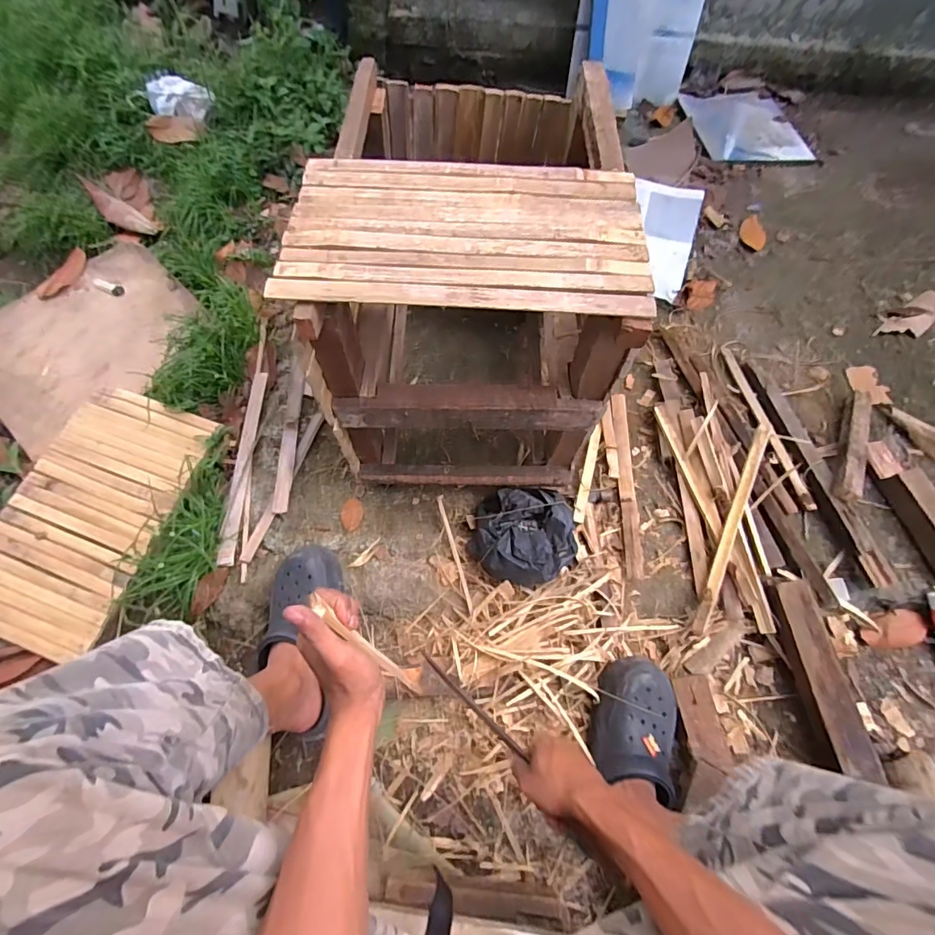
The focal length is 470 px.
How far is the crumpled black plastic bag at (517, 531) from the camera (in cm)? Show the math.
Endpoints: (468, 544), (577, 544)
True size ~ 18.7 cm
Size in pixels = 577 - 468 = 109 px
Depth = focal length * true size / size in pixels = 470 * 18.7 / 109 = 80.6 cm
